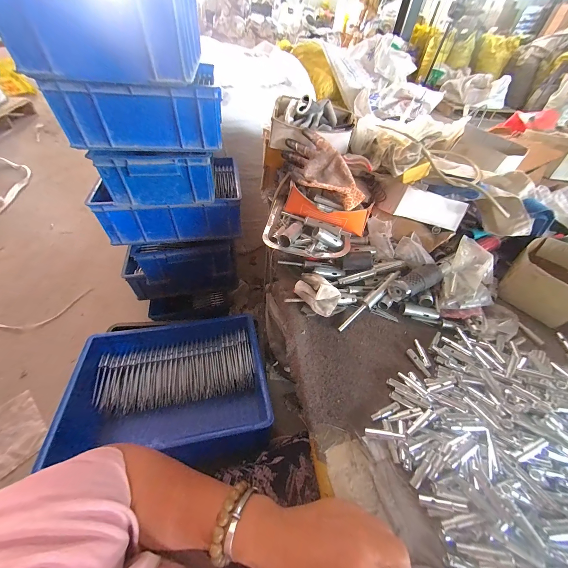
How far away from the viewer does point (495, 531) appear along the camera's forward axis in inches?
10.78

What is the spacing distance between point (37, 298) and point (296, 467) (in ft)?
4.69

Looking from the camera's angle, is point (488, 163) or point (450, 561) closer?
point (450, 561)

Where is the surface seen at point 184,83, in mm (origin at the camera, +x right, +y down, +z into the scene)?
(-194, -388, 482)

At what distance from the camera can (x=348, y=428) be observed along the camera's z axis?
1.148 ft

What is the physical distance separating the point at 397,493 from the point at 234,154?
1.14 meters

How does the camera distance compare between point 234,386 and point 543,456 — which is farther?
point 234,386

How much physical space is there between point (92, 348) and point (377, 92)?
2.37 meters

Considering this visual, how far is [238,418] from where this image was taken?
1.970 feet

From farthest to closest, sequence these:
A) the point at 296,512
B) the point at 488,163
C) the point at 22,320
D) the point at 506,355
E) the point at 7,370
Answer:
the point at 22,320, the point at 7,370, the point at 488,163, the point at 506,355, the point at 296,512

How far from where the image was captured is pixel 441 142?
2.182ft

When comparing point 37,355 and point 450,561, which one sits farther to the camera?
point 37,355

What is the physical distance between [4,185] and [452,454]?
275.4 cm

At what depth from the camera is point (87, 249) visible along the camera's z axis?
1376mm

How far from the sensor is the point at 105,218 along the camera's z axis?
68.6 centimetres

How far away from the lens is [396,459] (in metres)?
0.33

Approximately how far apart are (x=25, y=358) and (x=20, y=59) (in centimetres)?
99.8

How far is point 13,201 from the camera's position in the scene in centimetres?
152.3

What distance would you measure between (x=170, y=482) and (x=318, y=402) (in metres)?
0.20

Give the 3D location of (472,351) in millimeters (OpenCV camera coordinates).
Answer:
(333, 119, 438)

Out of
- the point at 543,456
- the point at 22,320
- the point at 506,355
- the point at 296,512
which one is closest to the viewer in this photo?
the point at 296,512

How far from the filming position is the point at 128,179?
1.931ft

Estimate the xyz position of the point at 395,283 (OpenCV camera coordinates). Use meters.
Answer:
(0.214, -0.002, 0.478)
